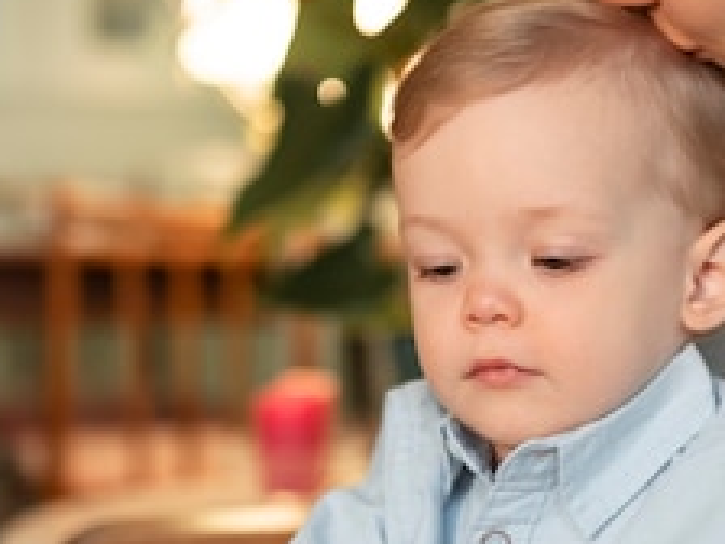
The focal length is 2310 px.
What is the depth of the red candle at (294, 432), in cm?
244.7
